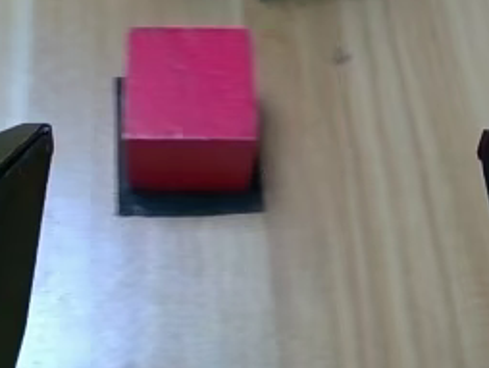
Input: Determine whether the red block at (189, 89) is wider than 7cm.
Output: nope
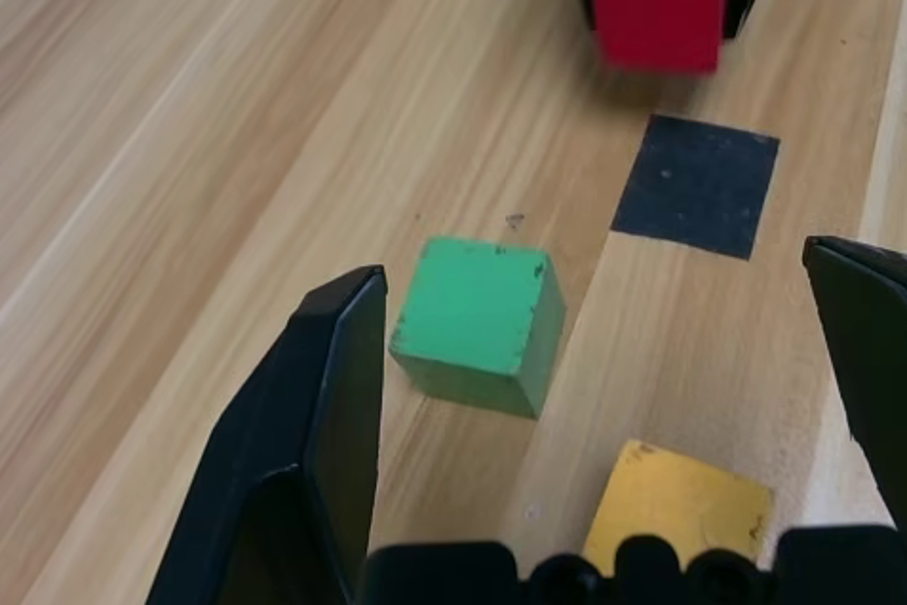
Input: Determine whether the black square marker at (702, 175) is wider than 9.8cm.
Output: nope
